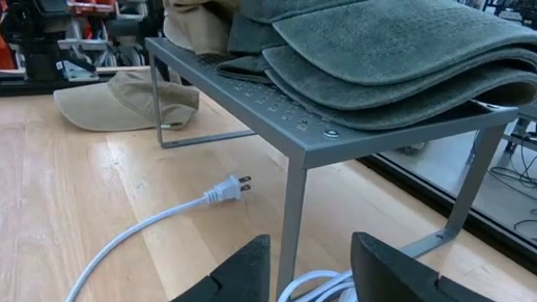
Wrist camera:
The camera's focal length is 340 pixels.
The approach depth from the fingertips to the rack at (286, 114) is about 12.1 cm.
